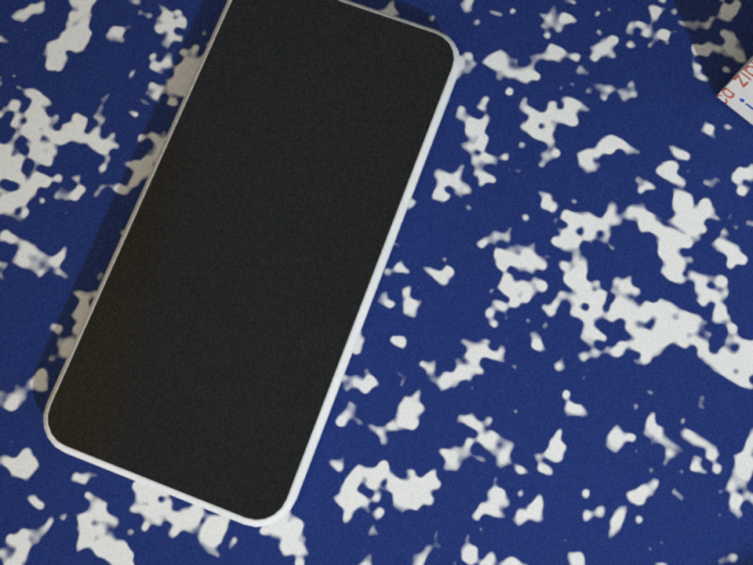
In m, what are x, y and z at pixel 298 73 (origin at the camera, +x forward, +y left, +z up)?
(0.225, 0.024, 0.064)

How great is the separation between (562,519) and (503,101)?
126 mm

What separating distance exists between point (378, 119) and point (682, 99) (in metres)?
0.10

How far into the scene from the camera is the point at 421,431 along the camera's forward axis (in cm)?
21.3

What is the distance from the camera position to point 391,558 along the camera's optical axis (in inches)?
8.15

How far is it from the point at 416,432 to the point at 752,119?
14.0cm

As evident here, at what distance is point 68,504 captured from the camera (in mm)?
211

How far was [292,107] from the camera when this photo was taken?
0.732 feet

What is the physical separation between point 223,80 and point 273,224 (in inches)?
1.90

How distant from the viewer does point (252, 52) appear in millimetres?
227

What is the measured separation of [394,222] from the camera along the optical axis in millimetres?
216

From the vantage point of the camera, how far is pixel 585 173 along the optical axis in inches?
8.92

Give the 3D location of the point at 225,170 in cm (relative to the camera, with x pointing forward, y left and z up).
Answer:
(22.0, 4.5, 3.3)

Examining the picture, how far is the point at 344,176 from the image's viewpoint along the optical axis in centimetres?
21.9

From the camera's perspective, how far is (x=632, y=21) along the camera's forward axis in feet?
0.77

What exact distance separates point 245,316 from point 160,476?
0.163 feet

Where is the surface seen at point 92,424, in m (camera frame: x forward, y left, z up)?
(0.207, 0.079, -0.040)

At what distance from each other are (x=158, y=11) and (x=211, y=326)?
4.18 inches
